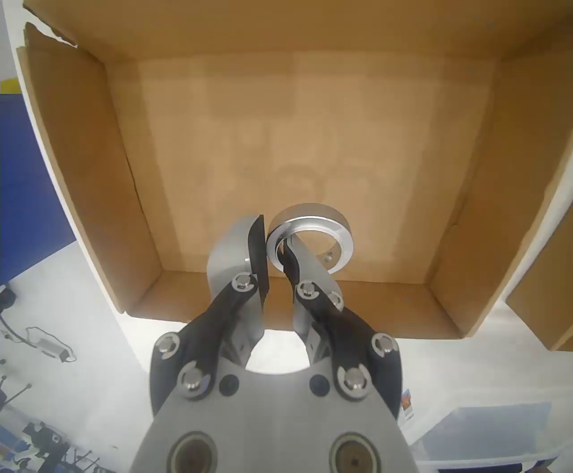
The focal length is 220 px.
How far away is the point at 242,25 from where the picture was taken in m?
0.125

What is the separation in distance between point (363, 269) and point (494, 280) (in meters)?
0.104

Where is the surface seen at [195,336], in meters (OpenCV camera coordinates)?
(-0.029, 0.035, 0.075)

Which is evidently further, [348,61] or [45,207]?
[45,207]

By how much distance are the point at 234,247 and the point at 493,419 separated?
0.573 meters

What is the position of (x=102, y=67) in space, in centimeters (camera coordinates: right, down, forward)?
(-14.1, -13.5, 15.7)

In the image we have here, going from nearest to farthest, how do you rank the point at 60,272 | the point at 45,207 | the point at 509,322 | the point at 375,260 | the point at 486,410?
the point at 375,260 < the point at 509,322 < the point at 486,410 < the point at 45,207 < the point at 60,272

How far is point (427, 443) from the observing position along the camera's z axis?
0.346 meters

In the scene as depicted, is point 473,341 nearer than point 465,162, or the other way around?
point 465,162

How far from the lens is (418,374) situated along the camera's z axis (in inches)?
11.84

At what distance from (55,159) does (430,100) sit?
26.9 cm

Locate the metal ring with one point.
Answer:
(309, 213)

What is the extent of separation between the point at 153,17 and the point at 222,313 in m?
0.171

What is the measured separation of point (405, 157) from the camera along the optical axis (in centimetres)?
17.3

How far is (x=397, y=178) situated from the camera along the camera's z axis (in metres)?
0.181

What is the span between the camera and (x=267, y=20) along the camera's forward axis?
12.0 cm

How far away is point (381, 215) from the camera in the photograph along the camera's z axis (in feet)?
0.646

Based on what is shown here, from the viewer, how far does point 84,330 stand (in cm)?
130.7
